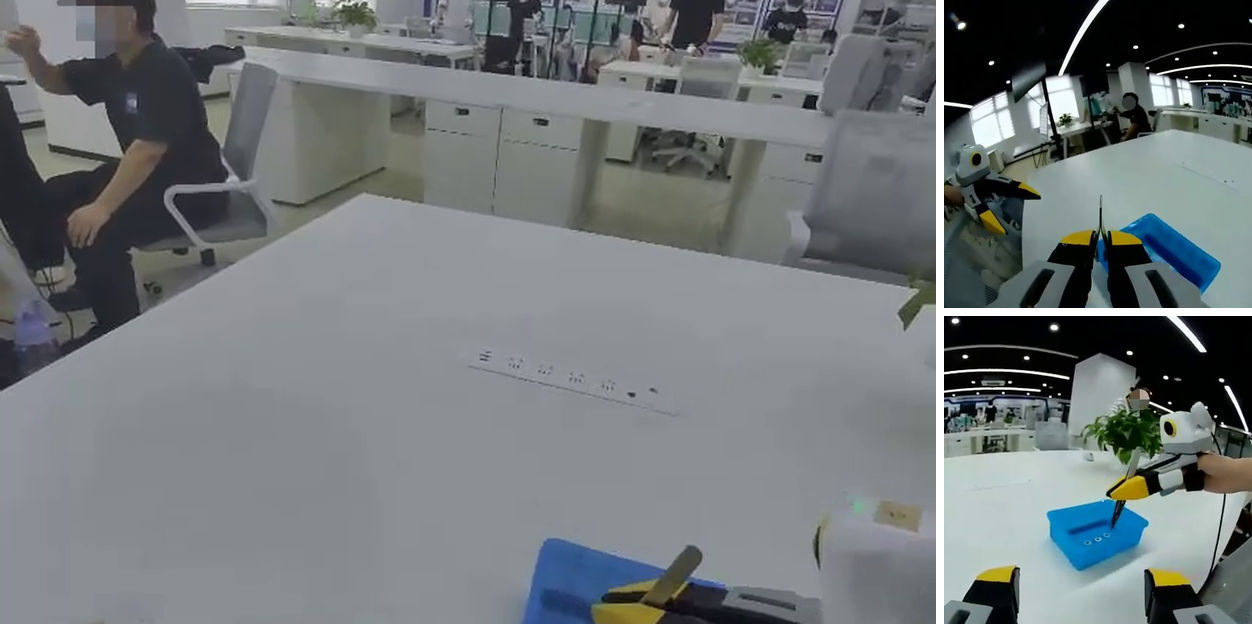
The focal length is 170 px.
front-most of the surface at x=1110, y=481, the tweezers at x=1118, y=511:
tweezers at x=1118, y=511
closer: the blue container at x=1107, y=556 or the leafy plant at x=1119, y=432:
blue container
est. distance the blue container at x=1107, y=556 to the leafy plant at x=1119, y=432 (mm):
588
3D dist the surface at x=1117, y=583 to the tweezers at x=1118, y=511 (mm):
117
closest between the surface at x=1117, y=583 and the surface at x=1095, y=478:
surface at x=1117, y=583
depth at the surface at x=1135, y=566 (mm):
269
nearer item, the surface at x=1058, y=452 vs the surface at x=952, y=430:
surface at x=1058, y=452
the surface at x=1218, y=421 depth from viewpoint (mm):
4602
